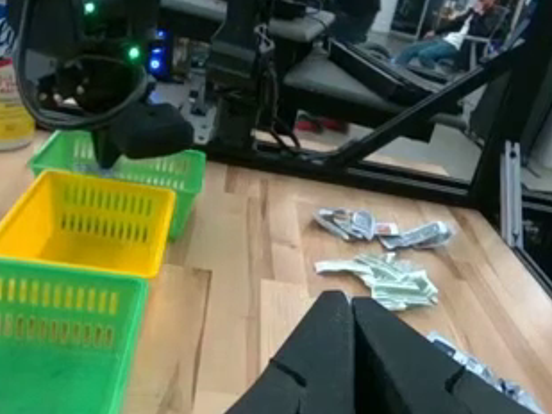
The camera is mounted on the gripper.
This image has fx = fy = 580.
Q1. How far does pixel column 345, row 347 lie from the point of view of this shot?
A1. roughly 81 mm

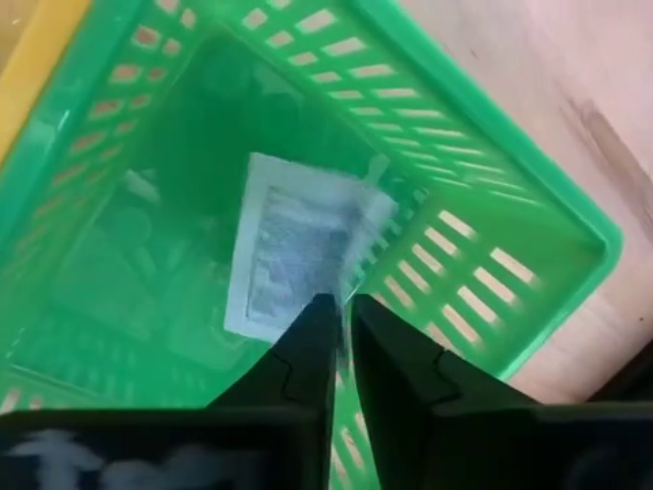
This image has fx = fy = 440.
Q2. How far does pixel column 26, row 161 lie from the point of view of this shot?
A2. roughly 62 mm

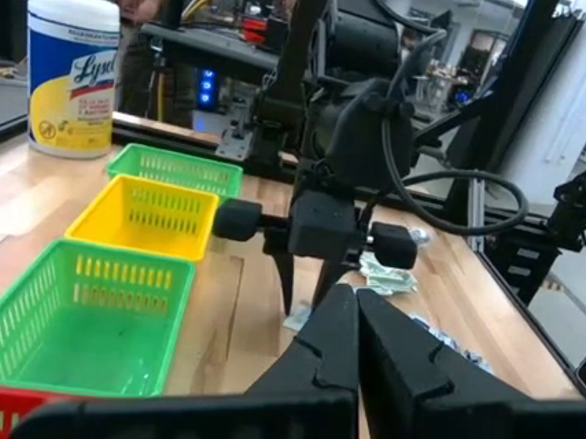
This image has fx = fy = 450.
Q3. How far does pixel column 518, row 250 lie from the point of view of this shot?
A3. roughly 873 mm

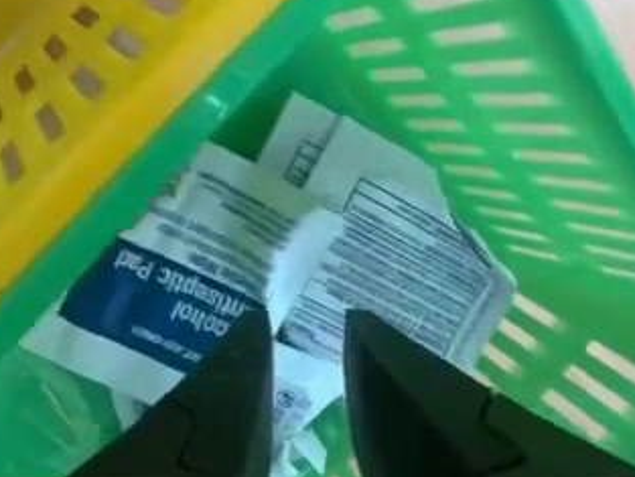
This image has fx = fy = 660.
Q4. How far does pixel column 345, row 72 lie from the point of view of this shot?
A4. roughly 135 mm

